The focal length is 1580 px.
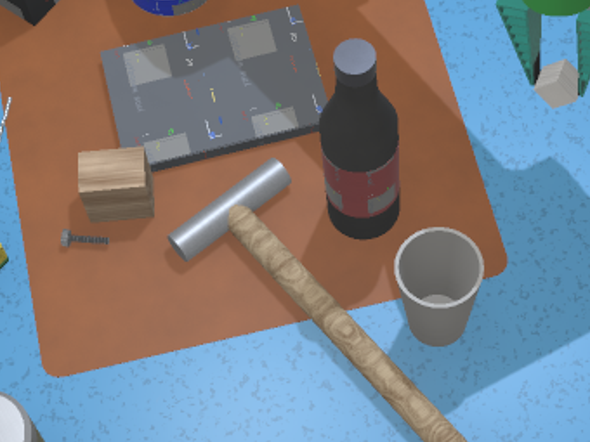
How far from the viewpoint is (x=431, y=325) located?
119.5cm

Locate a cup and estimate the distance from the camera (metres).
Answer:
(438, 279), 1.243 metres

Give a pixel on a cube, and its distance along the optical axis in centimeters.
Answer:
(557, 84), 121.1 centimeters

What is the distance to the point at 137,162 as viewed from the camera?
1.277 meters

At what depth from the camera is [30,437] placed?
3.680 ft

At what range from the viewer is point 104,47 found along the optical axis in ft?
4.578

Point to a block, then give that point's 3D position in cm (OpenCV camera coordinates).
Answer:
[115, 184], at (-14.5, -2.9, 126.9)

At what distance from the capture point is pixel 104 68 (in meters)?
1.369

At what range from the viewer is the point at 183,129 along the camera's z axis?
1.336 metres

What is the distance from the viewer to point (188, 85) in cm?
135.5
